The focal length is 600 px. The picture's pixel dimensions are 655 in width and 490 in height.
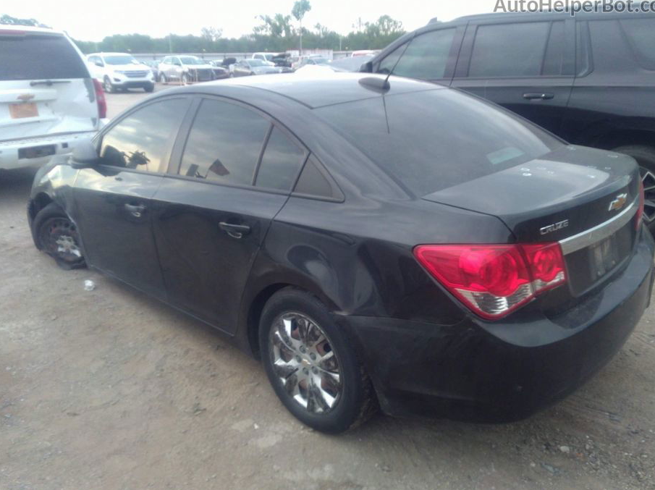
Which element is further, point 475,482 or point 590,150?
point 590,150

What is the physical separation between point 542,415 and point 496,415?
73cm

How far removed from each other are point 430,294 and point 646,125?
11.2ft

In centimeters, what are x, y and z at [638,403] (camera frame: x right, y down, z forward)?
(153, 78, 293)

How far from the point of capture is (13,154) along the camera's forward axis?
254 inches

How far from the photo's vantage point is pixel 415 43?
606cm

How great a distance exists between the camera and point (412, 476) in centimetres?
257

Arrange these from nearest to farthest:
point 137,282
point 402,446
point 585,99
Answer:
point 402,446 < point 137,282 < point 585,99

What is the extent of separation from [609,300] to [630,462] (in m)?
0.72

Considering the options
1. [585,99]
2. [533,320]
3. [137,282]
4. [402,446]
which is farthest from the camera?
[585,99]

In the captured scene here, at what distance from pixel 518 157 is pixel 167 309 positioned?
2256 millimetres

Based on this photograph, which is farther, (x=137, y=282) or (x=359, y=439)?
(x=137, y=282)

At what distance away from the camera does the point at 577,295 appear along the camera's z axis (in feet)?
7.76

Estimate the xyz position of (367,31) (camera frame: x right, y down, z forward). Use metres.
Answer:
(4.41, -23.64, 66.30)

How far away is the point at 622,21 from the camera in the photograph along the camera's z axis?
16.1 ft

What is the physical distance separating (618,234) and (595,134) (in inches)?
104

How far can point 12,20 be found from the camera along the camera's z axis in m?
9.26

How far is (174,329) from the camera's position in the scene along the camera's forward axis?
13.0 ft

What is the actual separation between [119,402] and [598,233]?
98.4 inches

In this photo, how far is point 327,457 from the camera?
2.72 meters

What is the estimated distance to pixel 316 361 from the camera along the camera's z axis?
2735 millimetres

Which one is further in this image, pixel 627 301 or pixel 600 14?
pixel 600 14

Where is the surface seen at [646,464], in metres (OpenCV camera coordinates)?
(1.36, 0.93, 2.54)
